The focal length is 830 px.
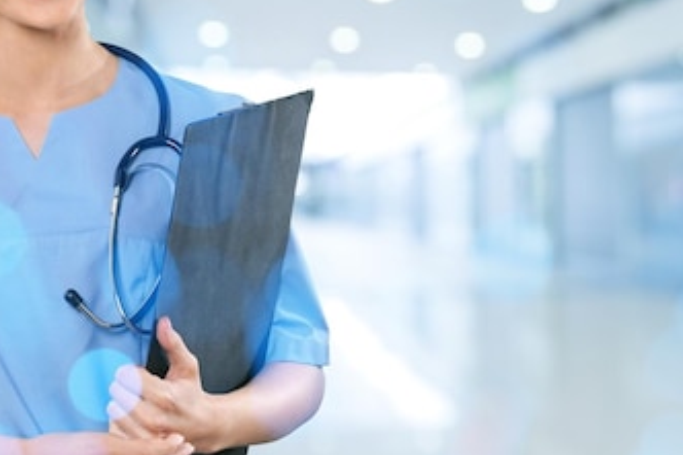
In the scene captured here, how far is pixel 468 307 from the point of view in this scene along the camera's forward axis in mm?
7841

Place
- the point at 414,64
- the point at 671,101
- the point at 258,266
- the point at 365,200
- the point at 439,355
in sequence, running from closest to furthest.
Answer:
the point at 258,266
the point at 439,355
the point at 671,101
the point at 414,64
the point at 365,200

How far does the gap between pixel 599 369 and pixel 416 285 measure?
507 centimetres

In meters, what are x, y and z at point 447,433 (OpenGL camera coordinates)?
(0.45, -0.87, -3.61)

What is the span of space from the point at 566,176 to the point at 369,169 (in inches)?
676

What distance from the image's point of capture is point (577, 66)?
35.3ft

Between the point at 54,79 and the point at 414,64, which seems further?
the point at 414,64

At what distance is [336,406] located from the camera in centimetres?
412

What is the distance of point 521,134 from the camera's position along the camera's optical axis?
13.4 m

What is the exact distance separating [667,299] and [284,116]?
8.46m

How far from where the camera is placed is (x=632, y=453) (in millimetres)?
3310

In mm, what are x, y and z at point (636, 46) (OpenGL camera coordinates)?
(3305, 2030, -9243)

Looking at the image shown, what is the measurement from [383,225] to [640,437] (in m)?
23.1

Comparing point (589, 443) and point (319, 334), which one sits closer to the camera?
point (319, 334)

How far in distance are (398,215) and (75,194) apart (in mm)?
23416

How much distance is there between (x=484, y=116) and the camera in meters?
14.9

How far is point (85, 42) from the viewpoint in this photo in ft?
2.12

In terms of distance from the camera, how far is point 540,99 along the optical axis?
12193 millimetres

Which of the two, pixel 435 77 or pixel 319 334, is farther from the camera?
pixel 435 77

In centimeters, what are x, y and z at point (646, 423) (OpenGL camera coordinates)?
(135, -86, -374)

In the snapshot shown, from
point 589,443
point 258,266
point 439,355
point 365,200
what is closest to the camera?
point 258,266

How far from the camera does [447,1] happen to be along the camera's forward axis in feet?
27.7

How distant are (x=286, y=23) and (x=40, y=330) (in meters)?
8.85
